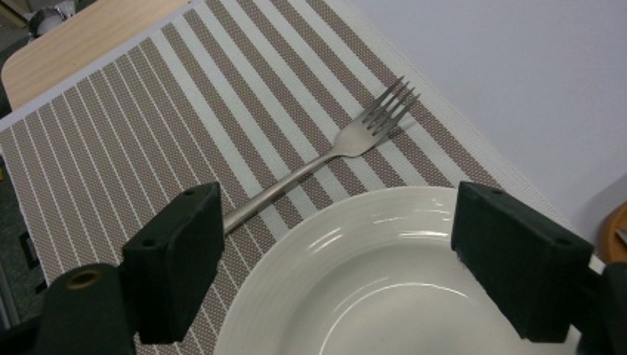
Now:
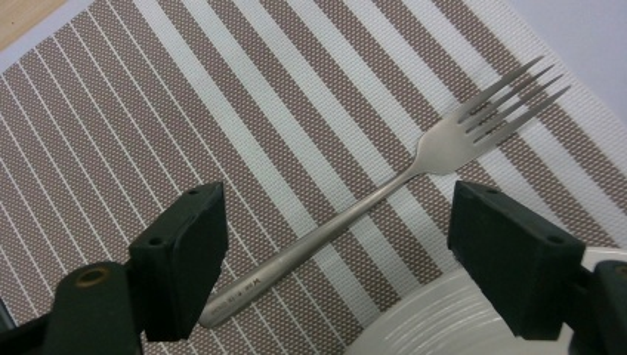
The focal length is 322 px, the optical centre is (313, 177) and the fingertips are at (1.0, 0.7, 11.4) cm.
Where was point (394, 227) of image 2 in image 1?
[317, 192]
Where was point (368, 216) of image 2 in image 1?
[299, 185]
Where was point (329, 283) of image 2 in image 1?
[269, 232]
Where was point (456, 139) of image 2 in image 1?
[361, 133]
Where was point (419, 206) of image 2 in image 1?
[335, 178]
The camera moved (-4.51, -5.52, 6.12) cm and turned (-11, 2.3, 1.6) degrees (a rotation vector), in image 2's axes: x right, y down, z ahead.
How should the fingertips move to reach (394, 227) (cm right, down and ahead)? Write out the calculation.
Match in image 1: (317, 192)
Lens distortion: small
With the camera's turn undone = (317, 192) rotated by (11, -2.3, -1.6) degrees = (304, 130)
Shift in y = 130 - 227 = -97 px
Pixels from centre = 130 - 177 = -47 px
Depth = (focal length * move down - pixels from centre * move ahead) / shift = (322 * (-5.52) - (-47) * 6.12) / (-97) = (-1777.44 - (-287.64)) / (-97) = -1489.8 / (-97) = 15.4 cm
Right of the camera = (x - centre x) * depth / focal length = (394 - 313) * 15.4 / 322 = 3.9 cm
Down from the camera = (y - centre y) * depth / focal length = (227 - 177) * 15.4 / 322 = 2.4 cm
Offset = (right, down, depth) - fingertips = (3.9, 2.4, 15.4) - (1.0, 0.7, 11.4) = (2.9, 1.7, 4.0) cm
Between the fingers? no
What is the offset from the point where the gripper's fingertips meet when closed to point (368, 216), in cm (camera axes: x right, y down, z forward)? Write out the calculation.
Match in image 1: (299, 185)
Lens distortion: small
With the camera's turn undone = (299, 185) rotated by (11, -2.3, -1.6) degrees = (285, 123)
Shift in y = 123 - 216 = -93 px
Pixels from centre = 123 - 177 = -54 px
Depth = (focal length * move down - pixels from centre * move ahead) / shift = (322 * (-5.52) - (-54) * 6.12) / (-93) = (-1777.44 - (-330.48)) / (-93) = -1446.96 / (-93) = 15.6 cm
Right of the camera = (x - centre x) * depth / focal length = (368 - 313) * 15.6 / 322 = 2.7 cm
Down from the camera = (y - centre y) * depth / focal length = (216 - 177) * 15.6 / 322 = 1.9 cm
Offset = (right, down, depth) - fingertips = (2.7, 1.9, 15.6) - (1.0, 0.7, 11.4) = (1.7, 1.2, 4.2) cm
Between the fingers? no
